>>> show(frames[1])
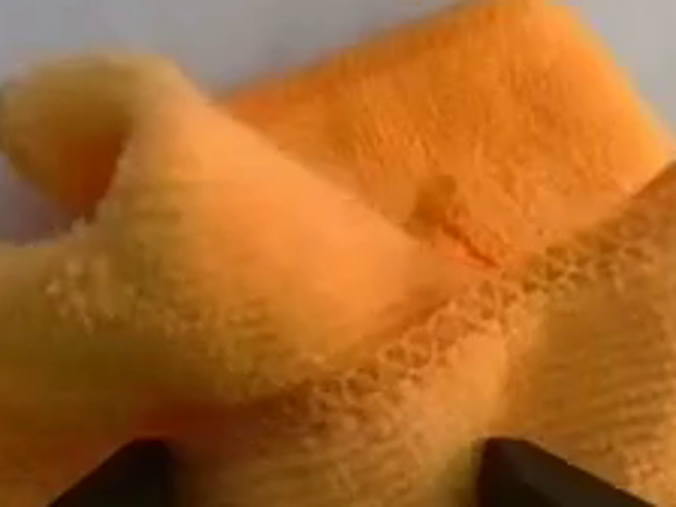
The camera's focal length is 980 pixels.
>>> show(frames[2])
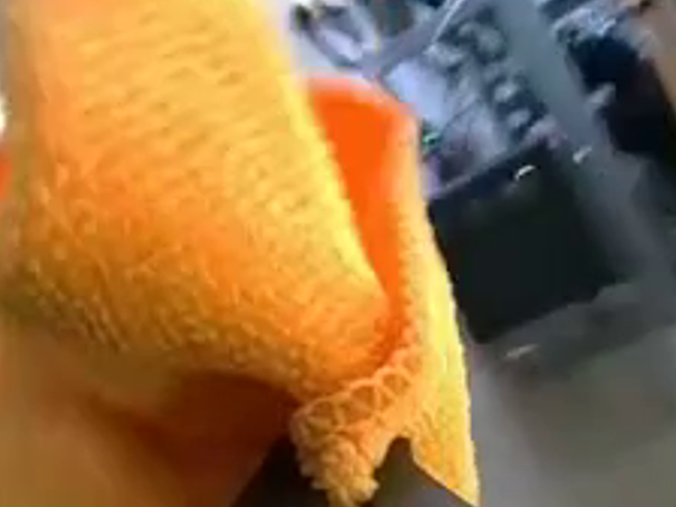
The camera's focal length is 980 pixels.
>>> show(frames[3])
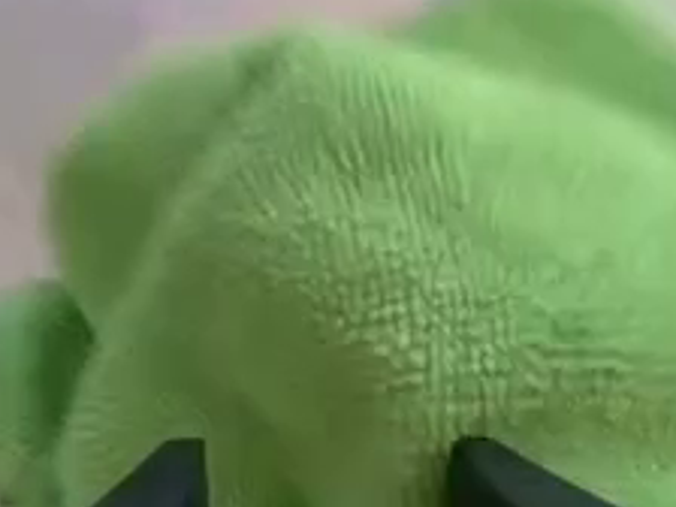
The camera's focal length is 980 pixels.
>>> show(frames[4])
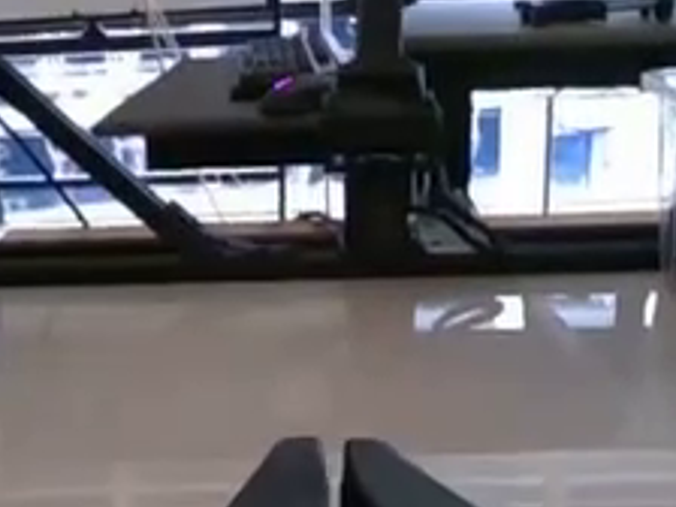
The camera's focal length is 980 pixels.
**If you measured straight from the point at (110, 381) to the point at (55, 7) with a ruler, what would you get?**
Approximately 3.082 meters

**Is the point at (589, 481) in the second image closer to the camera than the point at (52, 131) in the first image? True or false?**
False

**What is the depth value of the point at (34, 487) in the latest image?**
Approximately 0.470 meters

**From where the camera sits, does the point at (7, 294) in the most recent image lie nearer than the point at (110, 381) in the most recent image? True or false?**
False

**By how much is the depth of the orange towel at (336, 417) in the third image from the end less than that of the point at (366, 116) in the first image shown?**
0.037 meters

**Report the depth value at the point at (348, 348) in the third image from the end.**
Approximately 0.100 meters

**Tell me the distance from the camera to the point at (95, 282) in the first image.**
Approximately 0.092 meters

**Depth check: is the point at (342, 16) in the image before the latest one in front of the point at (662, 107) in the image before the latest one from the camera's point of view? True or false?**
False

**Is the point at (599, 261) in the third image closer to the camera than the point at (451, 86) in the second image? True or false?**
True

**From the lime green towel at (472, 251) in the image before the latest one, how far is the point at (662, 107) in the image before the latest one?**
Approximately 0.073 meters

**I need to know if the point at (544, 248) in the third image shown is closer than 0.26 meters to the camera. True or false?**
True

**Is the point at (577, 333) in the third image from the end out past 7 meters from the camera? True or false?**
False

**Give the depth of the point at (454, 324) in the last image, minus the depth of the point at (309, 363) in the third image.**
0.568 meters

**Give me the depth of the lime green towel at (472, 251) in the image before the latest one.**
Approximately 0.110 meters

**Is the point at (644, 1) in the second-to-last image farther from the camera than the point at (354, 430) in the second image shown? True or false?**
True

